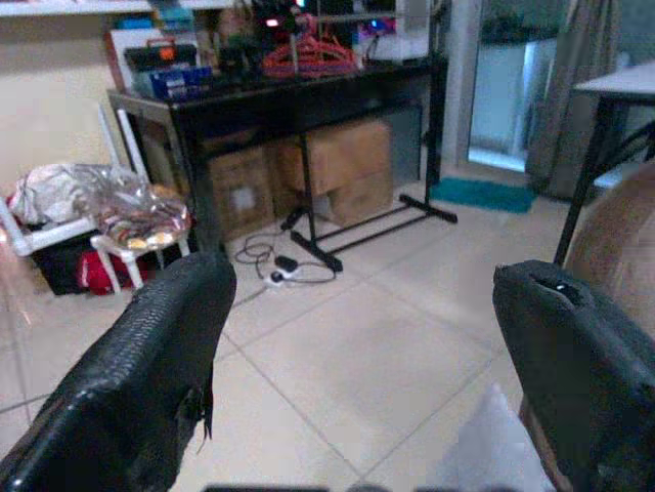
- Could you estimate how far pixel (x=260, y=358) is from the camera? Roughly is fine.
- About 121 cm.
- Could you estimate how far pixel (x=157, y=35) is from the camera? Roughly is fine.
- About 162 cm.
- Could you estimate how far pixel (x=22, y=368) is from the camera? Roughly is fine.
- About 124 cm.
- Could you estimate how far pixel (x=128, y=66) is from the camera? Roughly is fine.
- About 160 cm.
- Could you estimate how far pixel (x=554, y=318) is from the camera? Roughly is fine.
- About 8 cm.
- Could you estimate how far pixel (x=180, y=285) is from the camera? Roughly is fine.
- About 8 cm.
